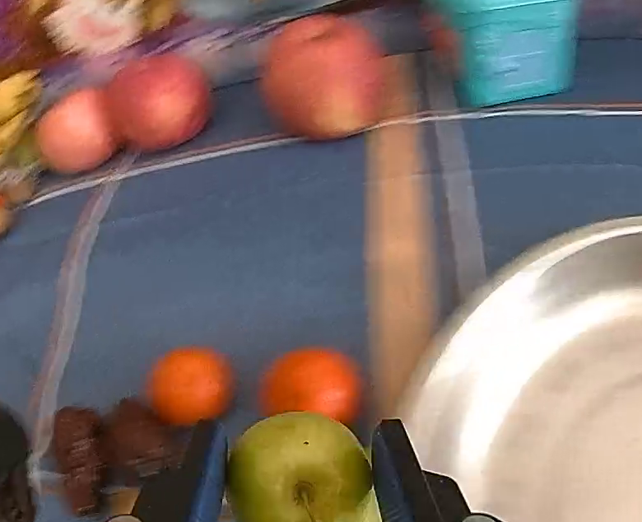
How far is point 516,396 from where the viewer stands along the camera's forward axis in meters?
0.19

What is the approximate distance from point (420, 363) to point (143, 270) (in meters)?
0.17

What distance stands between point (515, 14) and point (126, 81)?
26.1 centimetres

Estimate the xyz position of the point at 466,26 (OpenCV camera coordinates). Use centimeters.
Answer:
(8.3, -13.3, 25.6)

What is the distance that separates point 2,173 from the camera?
0.34 meters

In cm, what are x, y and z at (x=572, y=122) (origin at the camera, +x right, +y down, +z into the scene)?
(15.2, -8.6, 27.0)

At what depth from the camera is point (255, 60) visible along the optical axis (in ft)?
1.22

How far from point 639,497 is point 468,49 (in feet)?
0.81

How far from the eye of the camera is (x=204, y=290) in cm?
26.6

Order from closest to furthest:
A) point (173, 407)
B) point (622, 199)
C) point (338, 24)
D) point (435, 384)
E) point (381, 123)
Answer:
1. point (435, 384)
2. point (173, 407)
3. point (622, 199)
4. point (338, 24)
5. point (381, 123)

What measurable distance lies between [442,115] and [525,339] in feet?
0.52

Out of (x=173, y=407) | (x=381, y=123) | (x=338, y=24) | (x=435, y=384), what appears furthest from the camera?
(x=381, y=123)

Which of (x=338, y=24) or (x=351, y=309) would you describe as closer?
(x=351, y=309)

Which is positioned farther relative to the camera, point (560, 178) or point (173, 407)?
point (560, 178)

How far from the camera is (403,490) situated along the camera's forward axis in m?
0.09

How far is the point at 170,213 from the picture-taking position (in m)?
0.31

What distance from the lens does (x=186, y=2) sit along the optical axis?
337mm

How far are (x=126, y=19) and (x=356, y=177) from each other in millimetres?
235

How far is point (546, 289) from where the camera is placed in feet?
0.63

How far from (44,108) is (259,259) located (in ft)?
0.86

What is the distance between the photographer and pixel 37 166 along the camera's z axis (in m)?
0.37

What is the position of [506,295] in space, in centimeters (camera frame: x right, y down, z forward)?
(7.3, 1.2, 18.9)

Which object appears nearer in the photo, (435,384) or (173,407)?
(435,384)
